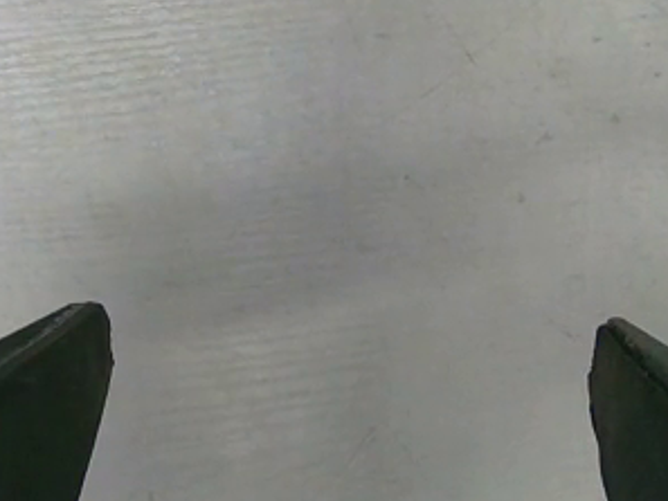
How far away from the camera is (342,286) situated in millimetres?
258

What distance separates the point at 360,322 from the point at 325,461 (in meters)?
0.043

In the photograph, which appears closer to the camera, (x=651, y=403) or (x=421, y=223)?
(x=651, y=403)

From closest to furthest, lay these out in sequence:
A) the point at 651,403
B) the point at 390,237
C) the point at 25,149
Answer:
the point at 651,403, the point at 25,149, the point at 390,237

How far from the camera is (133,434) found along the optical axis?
25.2 centimetres

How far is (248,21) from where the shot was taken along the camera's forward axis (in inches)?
9.58

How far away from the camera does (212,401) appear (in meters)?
0.255

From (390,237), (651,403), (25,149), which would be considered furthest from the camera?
(390,237)

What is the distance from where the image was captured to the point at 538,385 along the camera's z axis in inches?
10.83

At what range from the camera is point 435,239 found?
262 mm

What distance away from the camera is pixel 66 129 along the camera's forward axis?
237 millimetres

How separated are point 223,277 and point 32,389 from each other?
13.1 centimetres

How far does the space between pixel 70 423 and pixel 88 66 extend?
5.06 inches

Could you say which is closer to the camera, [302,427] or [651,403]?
[651,403]

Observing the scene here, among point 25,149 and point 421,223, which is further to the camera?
point 421,223

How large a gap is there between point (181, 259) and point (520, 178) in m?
0.103

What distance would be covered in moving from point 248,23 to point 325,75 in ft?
0.083

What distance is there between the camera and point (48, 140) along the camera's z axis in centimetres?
23.7

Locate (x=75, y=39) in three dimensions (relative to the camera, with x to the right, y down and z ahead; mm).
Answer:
(-68, -56, 235)

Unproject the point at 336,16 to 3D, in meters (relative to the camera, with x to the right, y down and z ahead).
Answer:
(0.001, -0.066, 0.248)

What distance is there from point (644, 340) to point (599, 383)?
17mm

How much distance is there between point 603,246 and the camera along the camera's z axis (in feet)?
0.897

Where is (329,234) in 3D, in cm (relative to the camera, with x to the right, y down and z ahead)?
(-0.1, -0.5, 25.5)
